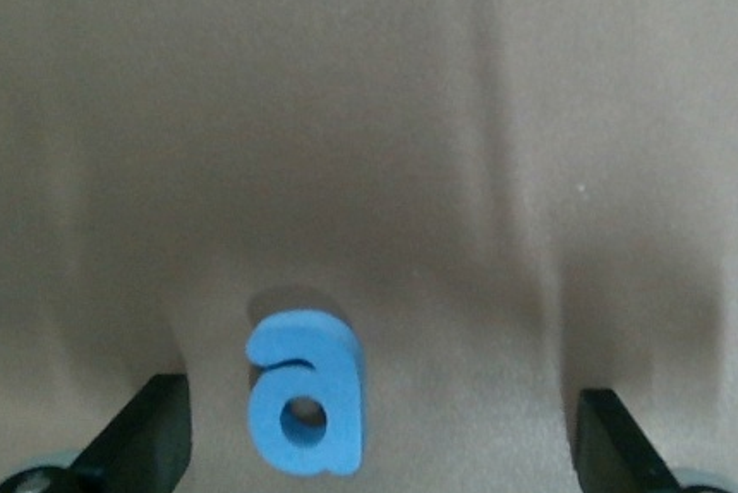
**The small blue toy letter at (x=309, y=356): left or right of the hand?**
Left.

